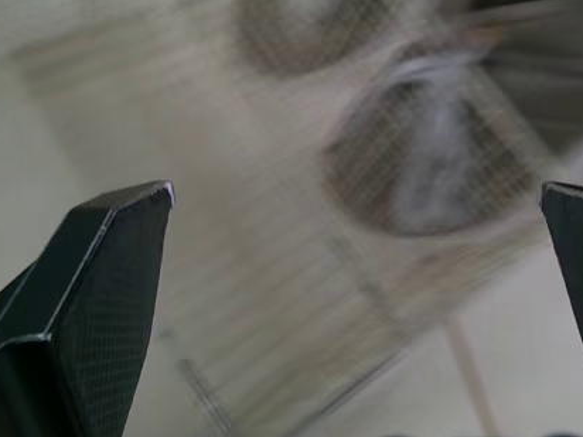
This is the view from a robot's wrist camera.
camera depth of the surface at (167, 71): 384 mm
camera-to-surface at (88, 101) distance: 361 mm
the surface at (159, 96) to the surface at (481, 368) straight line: 274 mm
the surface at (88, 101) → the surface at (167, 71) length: 57 mm
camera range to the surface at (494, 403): 337 mm
